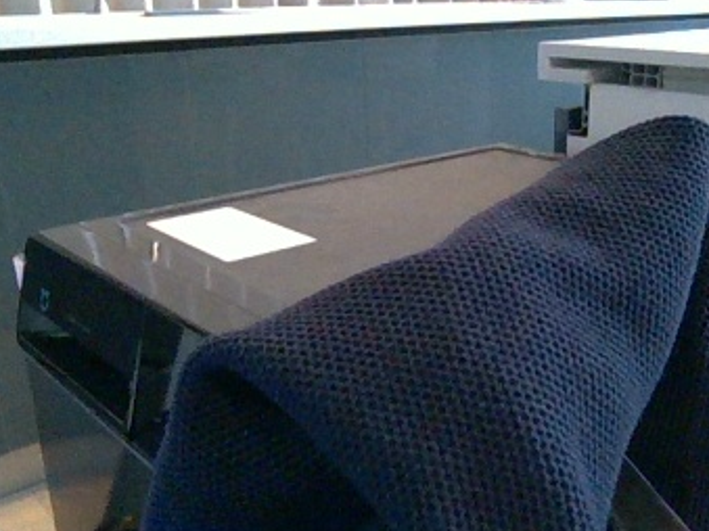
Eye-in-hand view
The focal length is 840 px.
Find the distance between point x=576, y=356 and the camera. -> roughly 7.5 centimeters
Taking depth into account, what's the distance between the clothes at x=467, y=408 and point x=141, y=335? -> roughly 46.2 centimeters
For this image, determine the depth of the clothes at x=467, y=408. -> roughly 6.8 centimeters
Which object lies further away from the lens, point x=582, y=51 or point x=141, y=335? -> point x=582, y=51
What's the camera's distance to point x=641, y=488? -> roughly 7.7 centimeters
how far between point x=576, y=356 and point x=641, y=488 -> roughly 1.5 centimeters
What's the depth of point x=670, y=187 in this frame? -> roughly 9.4 centimeters
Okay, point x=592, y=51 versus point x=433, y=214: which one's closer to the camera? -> point x=433, y=214
